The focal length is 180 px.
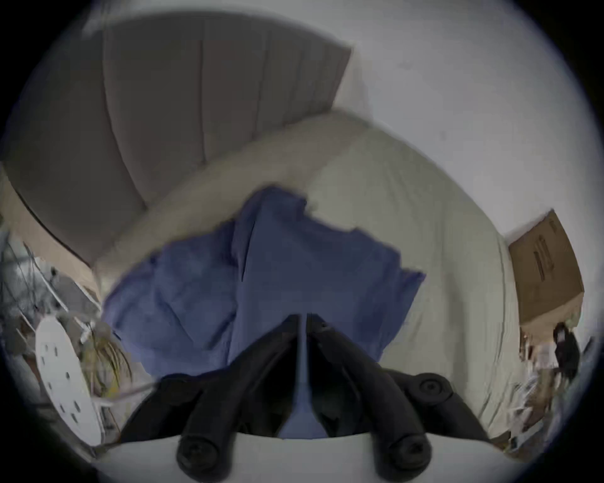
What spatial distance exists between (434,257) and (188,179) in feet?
1.766

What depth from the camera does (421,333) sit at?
240mm

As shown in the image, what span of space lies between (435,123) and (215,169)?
1.007 m

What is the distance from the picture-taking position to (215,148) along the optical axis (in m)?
0.328

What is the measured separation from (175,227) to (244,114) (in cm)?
29.6

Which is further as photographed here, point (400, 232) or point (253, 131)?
point (253, 131)

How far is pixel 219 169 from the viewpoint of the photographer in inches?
11.96

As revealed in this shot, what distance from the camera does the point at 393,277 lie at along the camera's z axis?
27.4cm

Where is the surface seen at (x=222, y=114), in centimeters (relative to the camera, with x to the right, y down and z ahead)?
(-16.2, -26.2, 28.0)

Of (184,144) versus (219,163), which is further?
(219,163)

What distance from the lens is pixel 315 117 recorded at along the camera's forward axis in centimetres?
53.0

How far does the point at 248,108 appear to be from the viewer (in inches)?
12.80

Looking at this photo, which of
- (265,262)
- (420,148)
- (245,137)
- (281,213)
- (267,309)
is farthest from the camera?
(420,148)

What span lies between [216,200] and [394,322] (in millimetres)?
349

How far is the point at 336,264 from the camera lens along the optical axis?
0.259 metres

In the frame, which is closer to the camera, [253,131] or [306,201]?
[306,201]

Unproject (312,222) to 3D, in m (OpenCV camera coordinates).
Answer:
(0.016, -0.032, 0.287)

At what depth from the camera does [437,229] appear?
0.390m

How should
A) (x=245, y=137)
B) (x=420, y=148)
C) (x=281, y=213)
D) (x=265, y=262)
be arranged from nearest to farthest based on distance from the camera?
1. (x=265, y=262)
2. (x=281, y=213)
3. (x=245, y=137)
4. (x=420, y=148)

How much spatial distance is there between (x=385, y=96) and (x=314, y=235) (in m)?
0.916

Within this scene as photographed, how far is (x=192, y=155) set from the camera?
0.285 metres

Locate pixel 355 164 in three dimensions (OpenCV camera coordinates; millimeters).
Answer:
(136, -198, 417)

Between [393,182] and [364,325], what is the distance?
1.248 feet
